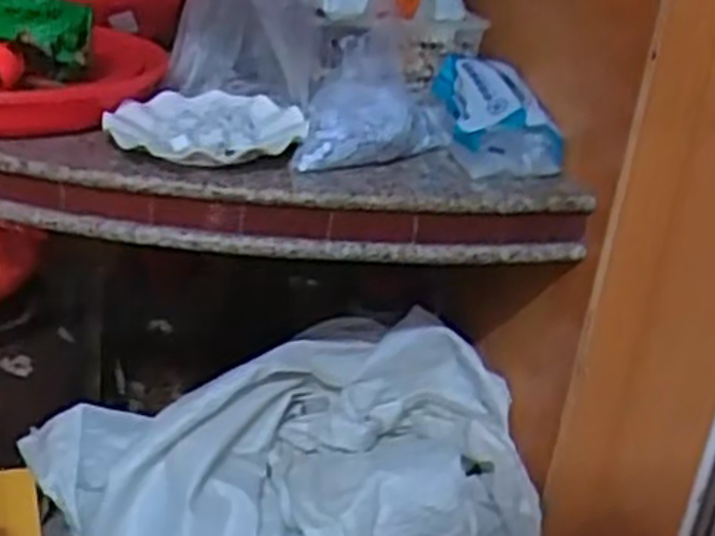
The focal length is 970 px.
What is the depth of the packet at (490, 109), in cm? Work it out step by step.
Opposite edges: (444, 57), (560, 171)
Real size ≈ 15.6 cm
Size in pixels = sqrt((560 - 444)^2 + (171 - 57)^2) = 163 px
Distance from the camera = focal length * real size / size in pixels = 970 * 15.6 / 163 = 92.8 cm
